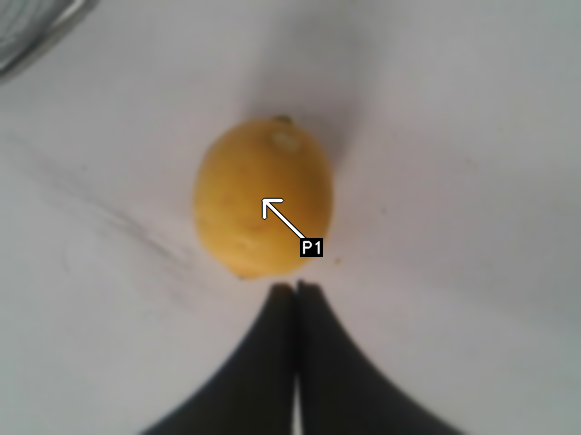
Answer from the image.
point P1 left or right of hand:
left
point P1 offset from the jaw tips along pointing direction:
4.6 cm
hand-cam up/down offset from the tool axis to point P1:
1.5 cm up
